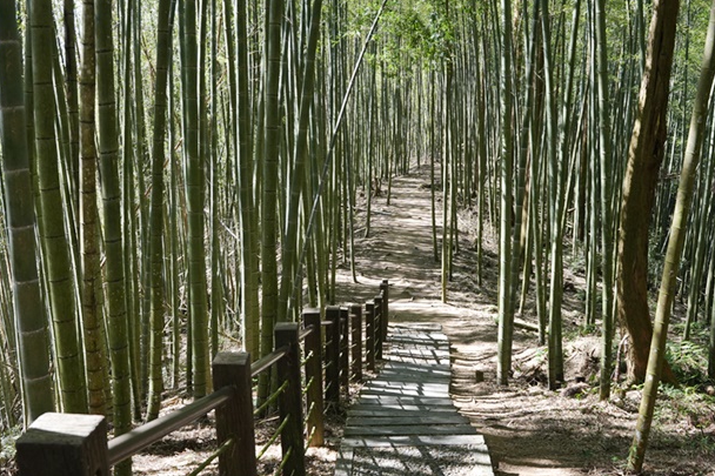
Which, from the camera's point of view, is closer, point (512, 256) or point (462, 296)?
point (512, 256)

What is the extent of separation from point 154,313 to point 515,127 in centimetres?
409

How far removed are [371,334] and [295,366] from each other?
3.83 meters

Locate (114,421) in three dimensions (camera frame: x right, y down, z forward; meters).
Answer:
(-0.84, 0.64, 2.67)

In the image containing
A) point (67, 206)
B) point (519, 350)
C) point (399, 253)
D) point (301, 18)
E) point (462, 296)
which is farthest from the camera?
point (399, 253)

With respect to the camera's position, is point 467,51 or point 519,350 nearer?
point 519,350

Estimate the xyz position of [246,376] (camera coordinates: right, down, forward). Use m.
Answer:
(-0.30, 0.37, 2.04)

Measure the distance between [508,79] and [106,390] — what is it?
179 inches

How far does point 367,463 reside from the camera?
3.23 m

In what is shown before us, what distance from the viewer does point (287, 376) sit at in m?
2.65

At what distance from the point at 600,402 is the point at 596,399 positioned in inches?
5.6

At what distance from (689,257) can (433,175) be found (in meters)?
4.26

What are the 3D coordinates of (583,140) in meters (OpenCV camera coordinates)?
(2.20, -0.95, 7.02)

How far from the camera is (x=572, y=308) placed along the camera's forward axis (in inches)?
383

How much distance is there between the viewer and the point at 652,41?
4.24 meters

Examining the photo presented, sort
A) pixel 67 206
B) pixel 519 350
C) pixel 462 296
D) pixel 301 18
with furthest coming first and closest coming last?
pixel 462 296, pixel 519 350, pixel 301 18, pixel 67 206

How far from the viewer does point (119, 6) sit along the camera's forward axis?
15.1ft

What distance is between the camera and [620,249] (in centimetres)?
465

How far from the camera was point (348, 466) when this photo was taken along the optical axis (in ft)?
10.4

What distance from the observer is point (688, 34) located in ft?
33.7

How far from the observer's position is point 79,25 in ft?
24.3

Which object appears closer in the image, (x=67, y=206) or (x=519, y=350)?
(x=67, y=206)

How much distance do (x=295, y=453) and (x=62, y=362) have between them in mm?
1127
